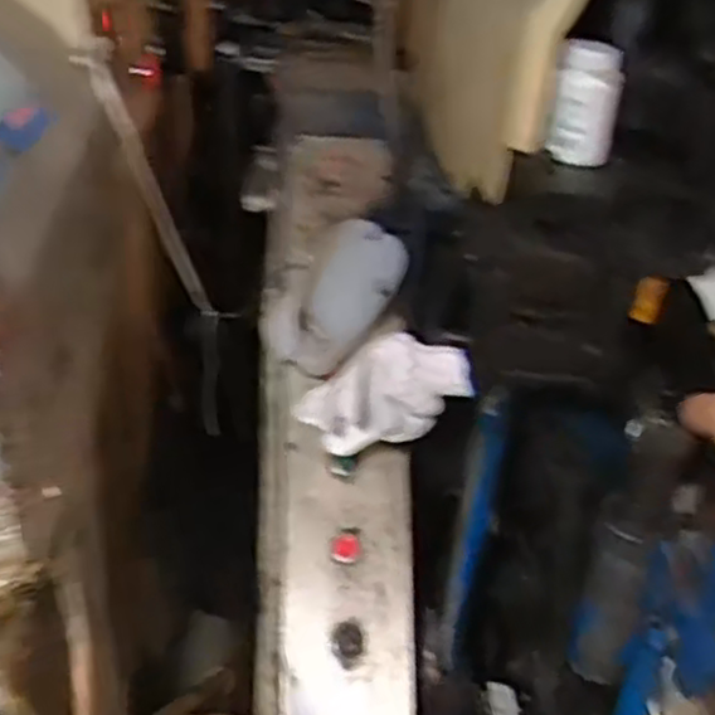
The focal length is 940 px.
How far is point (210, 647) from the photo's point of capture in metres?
1.681

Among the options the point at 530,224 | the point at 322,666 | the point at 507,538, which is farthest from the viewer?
the point at 507,538

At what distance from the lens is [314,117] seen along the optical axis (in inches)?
52.20

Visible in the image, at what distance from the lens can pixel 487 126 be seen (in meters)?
0.820

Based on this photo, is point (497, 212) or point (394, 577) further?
point (394, 577)

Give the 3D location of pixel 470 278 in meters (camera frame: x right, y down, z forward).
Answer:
(0.095, -0.066, 0.789)

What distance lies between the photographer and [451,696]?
940mm

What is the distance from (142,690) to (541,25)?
133.0cm

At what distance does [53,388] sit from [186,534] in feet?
3.838

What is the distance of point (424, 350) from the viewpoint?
785 millimetres

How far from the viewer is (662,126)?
75.9cm

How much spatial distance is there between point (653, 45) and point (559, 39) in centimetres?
15.5

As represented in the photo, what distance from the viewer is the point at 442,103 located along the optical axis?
1.032 meters

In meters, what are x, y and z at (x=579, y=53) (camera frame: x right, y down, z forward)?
(0.176, -0.240, 0.746)

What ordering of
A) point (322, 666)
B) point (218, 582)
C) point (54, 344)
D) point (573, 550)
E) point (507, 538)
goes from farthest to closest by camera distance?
point (218, 582) → point (507, 538) → point (573, 550) → point (322, 666) → point (54, 344)

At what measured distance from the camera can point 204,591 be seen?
1.706 metres

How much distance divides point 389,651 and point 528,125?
507 millimetres

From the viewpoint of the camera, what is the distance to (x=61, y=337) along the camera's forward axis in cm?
62.3

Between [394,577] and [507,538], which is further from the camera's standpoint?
[507,538]

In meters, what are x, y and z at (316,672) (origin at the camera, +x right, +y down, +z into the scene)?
(-0.039, 0.303, 0.891)

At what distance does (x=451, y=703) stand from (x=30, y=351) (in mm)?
593

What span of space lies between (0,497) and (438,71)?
2.370 feet
